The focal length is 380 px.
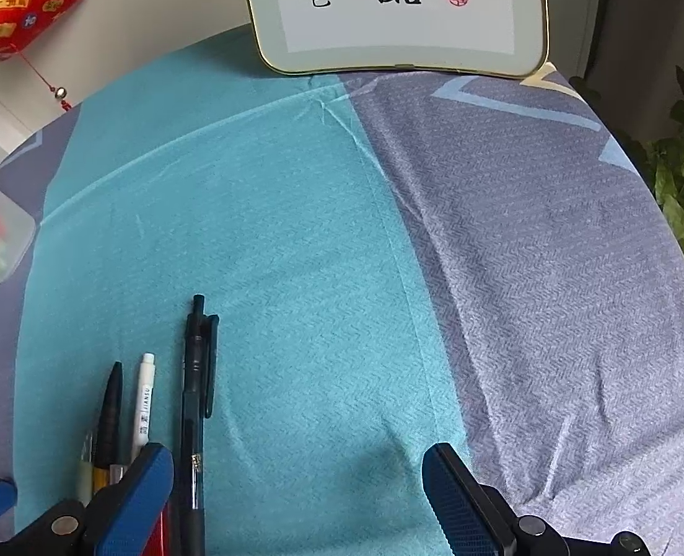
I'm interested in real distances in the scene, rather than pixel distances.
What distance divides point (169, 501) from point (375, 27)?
11.42 inches

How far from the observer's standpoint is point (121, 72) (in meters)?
0.494

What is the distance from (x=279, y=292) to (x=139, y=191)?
0.134 meters

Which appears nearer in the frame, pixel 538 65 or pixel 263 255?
pixel 263 255

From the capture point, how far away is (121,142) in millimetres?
258

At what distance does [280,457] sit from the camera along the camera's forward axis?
0.134 m

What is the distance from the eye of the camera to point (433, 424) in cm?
13.2

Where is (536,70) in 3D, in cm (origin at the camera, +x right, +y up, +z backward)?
(13.1, 14.4, -20.5)

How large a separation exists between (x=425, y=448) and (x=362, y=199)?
117 mm

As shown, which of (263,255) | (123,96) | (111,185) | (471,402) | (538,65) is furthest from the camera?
(123,96)

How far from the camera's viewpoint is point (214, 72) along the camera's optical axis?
27.6 cm

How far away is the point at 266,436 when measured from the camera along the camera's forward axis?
5.49 inches

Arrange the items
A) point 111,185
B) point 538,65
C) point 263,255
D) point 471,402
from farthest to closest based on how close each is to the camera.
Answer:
point 111,185, point 538,65, point 263,255, point 471,402

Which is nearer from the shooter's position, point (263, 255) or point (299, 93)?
point (263, 255)

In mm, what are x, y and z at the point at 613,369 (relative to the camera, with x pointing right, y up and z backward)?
(116, -32, -128)

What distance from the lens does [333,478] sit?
127 millimetres

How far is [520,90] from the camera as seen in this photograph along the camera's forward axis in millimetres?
210

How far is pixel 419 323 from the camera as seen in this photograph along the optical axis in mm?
151

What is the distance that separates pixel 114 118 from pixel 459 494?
1.214ft

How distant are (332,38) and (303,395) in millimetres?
225

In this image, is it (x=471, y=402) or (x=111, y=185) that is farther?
(x=111, y=185)

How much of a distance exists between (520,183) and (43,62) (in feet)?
2.267

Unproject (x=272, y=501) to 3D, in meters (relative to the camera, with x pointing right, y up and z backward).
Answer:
(-0.025, -0.085, -0.126)
